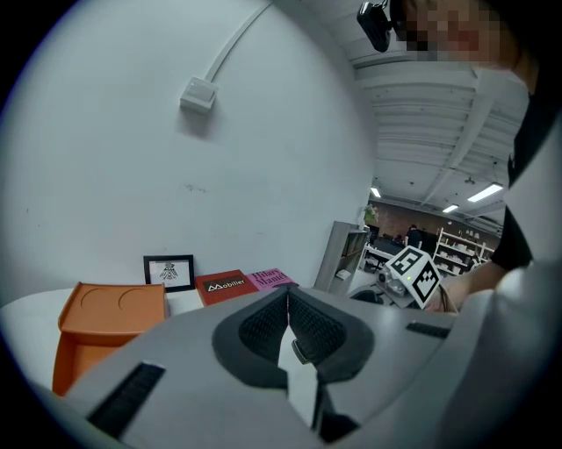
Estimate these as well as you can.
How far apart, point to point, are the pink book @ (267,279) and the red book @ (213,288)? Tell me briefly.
Just about 0.203 m.

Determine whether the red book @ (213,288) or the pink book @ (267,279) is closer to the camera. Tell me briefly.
Looks like the red book.

